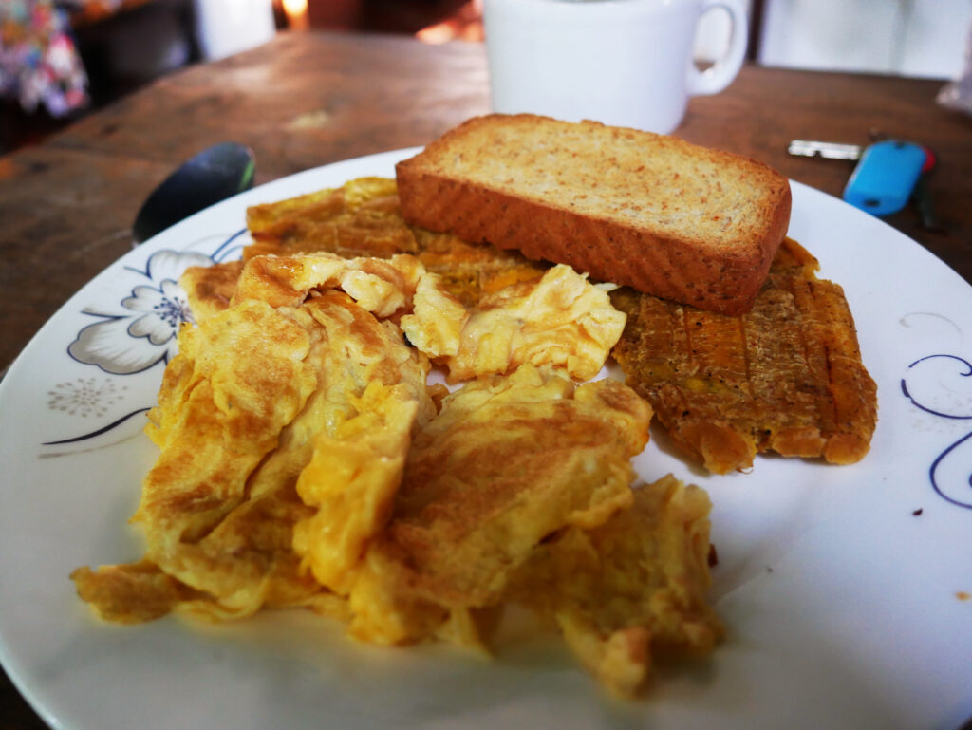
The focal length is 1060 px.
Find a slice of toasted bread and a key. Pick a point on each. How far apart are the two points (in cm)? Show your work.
Slice of toasted bread: at (606, 205), depth: about 31.1 cm
Key: at (873, 171), depth: about 35.3 cm
Offset in the image plane: about 9.5 cm
Depth offset = 35.3 - 31.1 = 4.2 cm
Total distance = sqrt(offset in the image plane^2 + depth offset^2) = sqrt(9.5^2 + 4.2^2) = 10.4 cm
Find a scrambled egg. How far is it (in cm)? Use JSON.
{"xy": [407, 456], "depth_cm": 23.7}
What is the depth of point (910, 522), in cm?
23.3
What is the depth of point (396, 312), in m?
0.29
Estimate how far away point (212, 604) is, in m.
0.22
